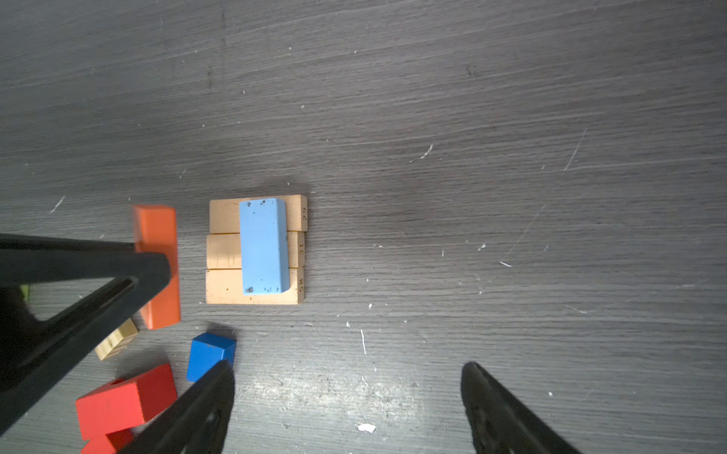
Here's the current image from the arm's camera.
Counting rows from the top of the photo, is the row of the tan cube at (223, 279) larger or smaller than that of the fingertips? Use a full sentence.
The row number is smaller for the tan cube at (223, 279).
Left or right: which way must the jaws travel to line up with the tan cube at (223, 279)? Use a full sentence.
To line up with the tan cube at (223, 279), the gripper must shift left.
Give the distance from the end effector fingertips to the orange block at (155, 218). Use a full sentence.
The gap between the jaw tips and the orange block at (155, 218) is about 11.8 cm.
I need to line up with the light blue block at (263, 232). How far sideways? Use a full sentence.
To be in line with the light blue block at (263, 232), the fingertips should slide 5.8 cm to the left.
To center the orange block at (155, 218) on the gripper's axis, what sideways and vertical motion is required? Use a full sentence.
The alignment correction needed for the orange block at (155, 218) in the end effector's frame is 9.8 cm to the left and 3.3 cm up.
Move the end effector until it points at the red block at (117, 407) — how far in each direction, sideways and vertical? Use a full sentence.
The sideways and vertical offset from the gripper's axis to the red block at (117, 407) is 17.7 cm to the left and 11.5 cm down.
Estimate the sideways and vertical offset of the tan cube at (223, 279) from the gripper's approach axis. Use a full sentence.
The alignment correction needed for the tan cube at (223, 279) in the gripper frame is 9.6 cm to the left and 3.4 cm down.
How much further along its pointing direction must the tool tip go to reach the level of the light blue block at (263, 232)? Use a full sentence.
Moving straight along its axis, the tool tip reaches the level of the light blue block at (263, 232) after 9.2 cm.
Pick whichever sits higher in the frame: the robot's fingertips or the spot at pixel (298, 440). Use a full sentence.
The robot's fingertips are higher in the frame.
